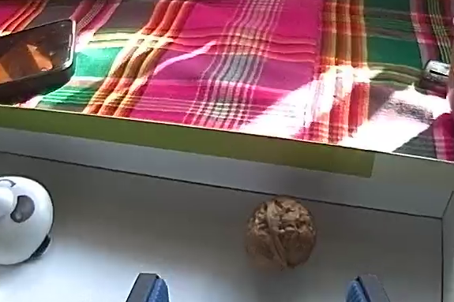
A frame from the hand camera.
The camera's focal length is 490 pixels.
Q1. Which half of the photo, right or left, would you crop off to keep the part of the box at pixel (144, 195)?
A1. right

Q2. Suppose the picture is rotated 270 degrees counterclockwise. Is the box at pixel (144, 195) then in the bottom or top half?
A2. top

